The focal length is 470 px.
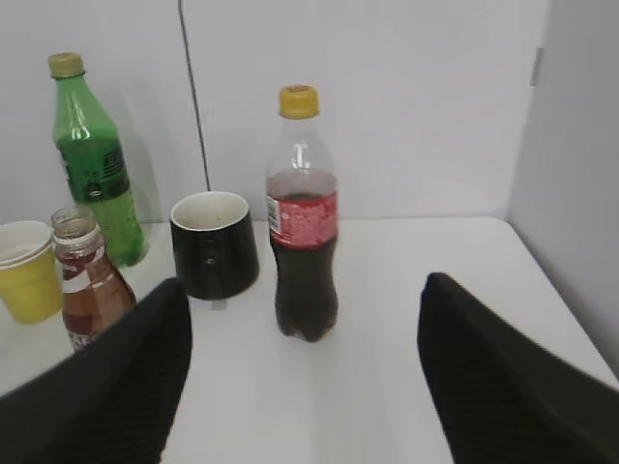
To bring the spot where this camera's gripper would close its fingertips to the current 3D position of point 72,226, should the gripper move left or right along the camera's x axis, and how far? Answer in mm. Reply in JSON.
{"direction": "left", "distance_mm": 192}

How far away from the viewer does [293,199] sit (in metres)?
0.357

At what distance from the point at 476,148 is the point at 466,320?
1.792ft

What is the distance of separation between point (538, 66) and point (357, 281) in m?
0.323

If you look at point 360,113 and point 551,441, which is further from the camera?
point 360,113

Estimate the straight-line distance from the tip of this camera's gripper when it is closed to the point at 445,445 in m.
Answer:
0.276

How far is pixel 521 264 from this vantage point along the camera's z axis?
0.507 metres

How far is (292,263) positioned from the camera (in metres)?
0.386

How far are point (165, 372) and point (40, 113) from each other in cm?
58.7

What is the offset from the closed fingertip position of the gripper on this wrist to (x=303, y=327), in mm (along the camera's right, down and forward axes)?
(-6, 74, 298)

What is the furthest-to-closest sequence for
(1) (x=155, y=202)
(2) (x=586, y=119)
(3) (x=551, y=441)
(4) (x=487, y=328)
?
1. (1) (x=155, y=202)
2. (2) (x=586, y=119)
3. (4) (x=487, y=328)
4. (3) (x=551, y=441)

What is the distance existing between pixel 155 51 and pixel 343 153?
252 mm

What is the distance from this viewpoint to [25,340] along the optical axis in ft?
1.496

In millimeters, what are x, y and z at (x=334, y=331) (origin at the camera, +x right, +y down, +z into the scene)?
(21, 107, 435)

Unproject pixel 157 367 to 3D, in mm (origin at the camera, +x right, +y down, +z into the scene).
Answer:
(-31, 31, 96)

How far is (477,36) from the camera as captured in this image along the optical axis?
53.4 cm

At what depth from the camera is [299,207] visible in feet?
1.171

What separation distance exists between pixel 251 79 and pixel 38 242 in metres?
0.286

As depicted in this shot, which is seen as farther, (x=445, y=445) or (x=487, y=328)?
(x=445, y=445)

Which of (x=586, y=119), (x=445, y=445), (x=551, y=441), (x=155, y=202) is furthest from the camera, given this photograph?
(x=155, y=202)

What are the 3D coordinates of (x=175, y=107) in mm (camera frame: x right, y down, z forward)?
(-165, -130, 578)

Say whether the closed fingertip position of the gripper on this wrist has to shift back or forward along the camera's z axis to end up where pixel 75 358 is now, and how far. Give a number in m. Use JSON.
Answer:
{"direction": "back", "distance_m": 0.039}

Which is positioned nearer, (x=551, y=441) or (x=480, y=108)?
(x=551, y=441)

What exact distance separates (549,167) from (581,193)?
6.4 centimetres

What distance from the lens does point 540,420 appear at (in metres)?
0.066

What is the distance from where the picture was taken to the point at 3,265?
43.2cm

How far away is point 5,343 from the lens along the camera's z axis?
45.5cm
